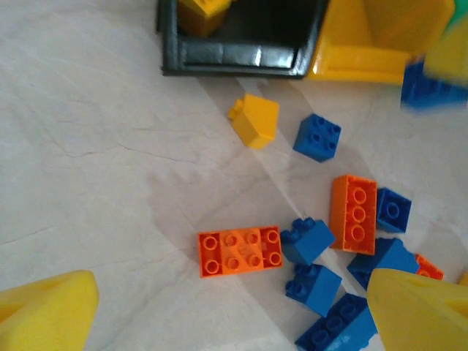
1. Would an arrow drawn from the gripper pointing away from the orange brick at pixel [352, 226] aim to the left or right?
left
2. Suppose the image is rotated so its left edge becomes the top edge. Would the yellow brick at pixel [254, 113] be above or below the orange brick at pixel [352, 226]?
above
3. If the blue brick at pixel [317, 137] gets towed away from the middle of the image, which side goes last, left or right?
left
